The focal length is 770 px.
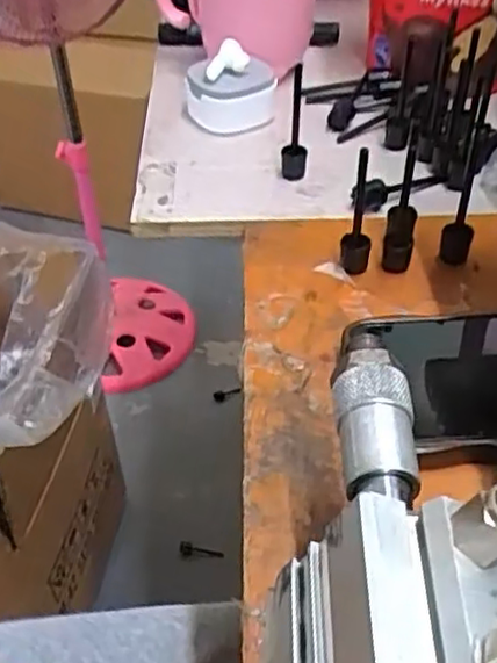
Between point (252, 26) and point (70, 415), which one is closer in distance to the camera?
point (252, 26)

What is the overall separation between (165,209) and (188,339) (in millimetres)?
954

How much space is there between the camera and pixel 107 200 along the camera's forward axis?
5.455 ft

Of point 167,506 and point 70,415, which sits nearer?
point 70,415

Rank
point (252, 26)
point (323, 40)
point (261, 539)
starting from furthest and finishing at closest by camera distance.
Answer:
point (323, 40)
point (252, 26)
point (261, 539)

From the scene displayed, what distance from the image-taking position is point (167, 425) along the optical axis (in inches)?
51.76

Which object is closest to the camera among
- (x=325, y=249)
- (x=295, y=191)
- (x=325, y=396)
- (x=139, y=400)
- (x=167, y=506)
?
(x=325, y=396)

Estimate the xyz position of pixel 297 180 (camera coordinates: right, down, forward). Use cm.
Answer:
(2.9, -8.7, 47.3)

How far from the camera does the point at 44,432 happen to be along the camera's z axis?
658mm

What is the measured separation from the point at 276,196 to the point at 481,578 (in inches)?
12.86

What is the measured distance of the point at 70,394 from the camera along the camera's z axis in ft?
2.337

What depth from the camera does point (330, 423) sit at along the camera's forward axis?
32.6cm

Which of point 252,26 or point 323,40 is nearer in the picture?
point 252,26

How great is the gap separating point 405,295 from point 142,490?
86.6cm

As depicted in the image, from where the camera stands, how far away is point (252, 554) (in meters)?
0.279

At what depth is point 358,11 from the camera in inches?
25.34

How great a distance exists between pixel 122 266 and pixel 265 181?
1214 millimetres

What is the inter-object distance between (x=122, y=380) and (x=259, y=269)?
996mm

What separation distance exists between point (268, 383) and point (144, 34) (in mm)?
1123

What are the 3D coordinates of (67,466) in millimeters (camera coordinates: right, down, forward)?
(-210, 157, 879)

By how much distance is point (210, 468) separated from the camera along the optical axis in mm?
1193

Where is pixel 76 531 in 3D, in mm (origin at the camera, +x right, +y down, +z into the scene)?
(-214, 248, 930)

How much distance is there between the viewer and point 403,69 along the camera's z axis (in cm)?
55.1
